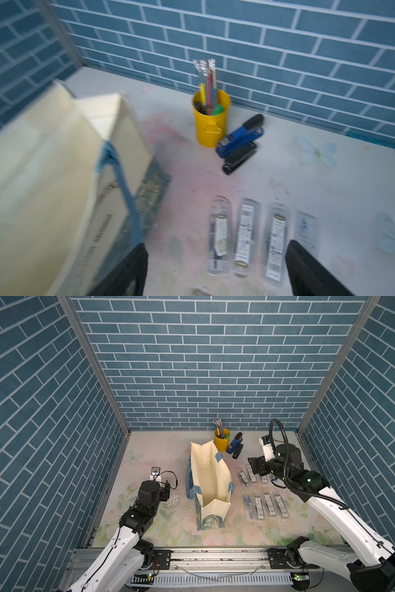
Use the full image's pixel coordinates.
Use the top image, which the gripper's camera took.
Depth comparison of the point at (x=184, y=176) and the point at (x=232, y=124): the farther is the point at (x=232, y=124).
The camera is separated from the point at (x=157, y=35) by 550 millimeters.
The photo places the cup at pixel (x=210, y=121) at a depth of 396 millimeters.
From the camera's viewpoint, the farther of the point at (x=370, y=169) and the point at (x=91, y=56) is the point at (x=91, y=56).
